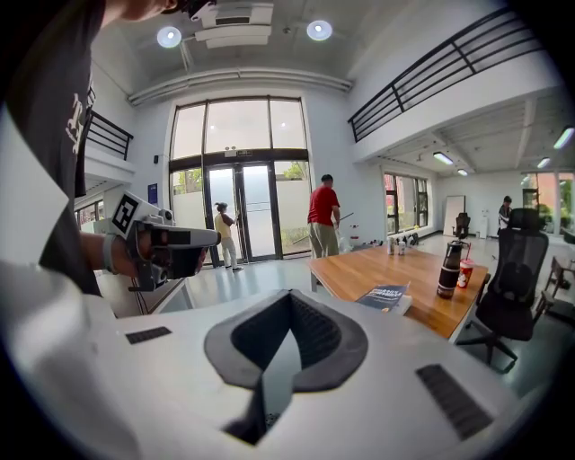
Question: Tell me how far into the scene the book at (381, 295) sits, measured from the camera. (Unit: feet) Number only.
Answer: 1.5

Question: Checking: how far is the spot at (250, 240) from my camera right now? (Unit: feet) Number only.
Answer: 10.7

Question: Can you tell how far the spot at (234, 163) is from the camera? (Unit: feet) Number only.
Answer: 9.8

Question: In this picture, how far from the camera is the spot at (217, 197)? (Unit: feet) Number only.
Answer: 9.9

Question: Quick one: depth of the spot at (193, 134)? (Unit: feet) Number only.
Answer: 8.8

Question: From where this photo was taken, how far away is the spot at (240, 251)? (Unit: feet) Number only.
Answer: 10.6

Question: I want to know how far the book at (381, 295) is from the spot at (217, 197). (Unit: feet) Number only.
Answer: 11.3

